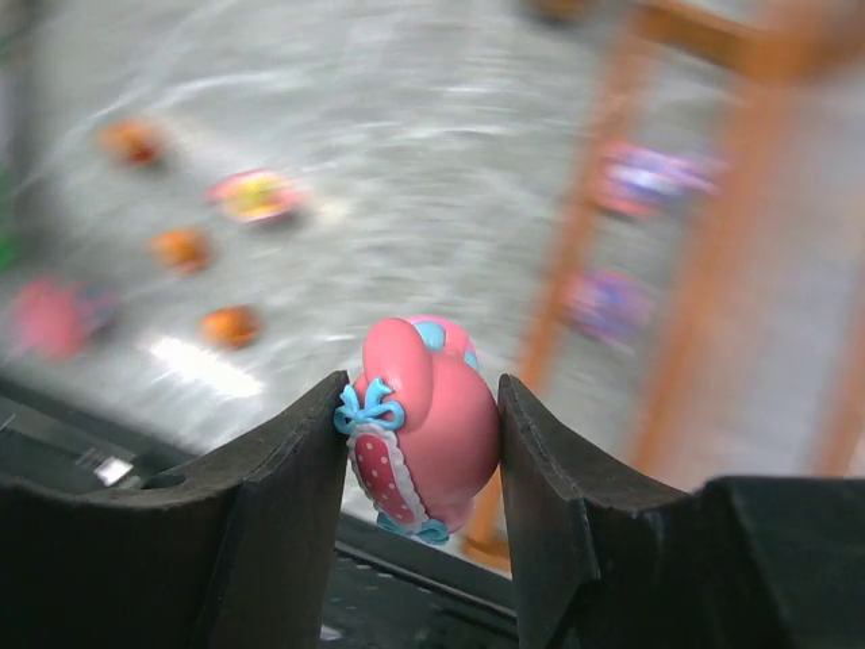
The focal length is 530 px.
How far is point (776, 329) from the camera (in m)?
0.497
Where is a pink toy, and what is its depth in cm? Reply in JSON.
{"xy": [422, 433], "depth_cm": 11.6}
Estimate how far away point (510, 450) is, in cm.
11.4
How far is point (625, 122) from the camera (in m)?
0.446
